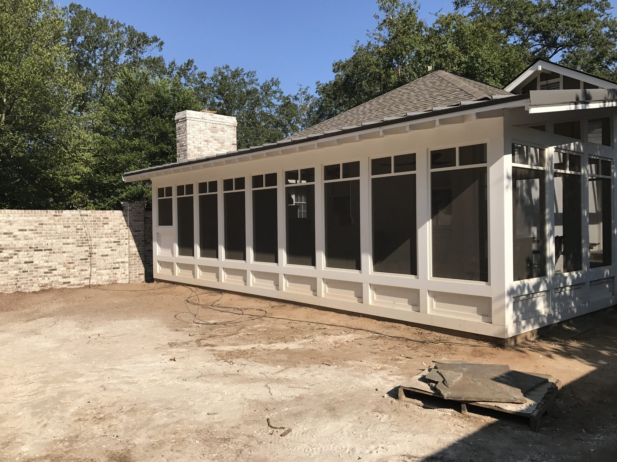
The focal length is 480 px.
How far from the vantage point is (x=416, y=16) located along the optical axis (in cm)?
2302

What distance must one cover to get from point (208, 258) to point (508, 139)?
821 cm

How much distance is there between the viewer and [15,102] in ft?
62.1

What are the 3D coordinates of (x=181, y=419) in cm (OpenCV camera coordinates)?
(-118, 174, 444)

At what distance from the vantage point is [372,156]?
8.45 metres

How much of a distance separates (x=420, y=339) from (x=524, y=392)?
2785mm

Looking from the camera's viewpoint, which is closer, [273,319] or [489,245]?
[489,245]

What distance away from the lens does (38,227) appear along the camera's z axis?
1312cm

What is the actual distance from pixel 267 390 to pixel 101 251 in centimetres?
1087

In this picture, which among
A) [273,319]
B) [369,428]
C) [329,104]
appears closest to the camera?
[369,428]

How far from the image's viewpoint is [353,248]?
28.9 ft

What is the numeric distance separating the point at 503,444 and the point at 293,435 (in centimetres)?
170

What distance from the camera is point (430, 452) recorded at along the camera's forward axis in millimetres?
3719

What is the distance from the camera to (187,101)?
76.7ft

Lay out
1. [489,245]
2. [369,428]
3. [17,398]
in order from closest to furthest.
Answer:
[369,428] → [17,398] → [489,245]

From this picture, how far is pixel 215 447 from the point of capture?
3.86 meters

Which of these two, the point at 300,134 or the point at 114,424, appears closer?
the point at 114,424

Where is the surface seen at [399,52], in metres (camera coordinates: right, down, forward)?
(4.24, -8.28, 22.27)

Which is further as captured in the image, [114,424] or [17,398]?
[17,398]

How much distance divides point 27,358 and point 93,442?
363 cm

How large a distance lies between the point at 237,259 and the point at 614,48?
28234mm

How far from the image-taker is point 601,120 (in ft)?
28.2

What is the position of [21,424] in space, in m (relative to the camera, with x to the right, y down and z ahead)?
(-2.61, 1.76, 4.37)
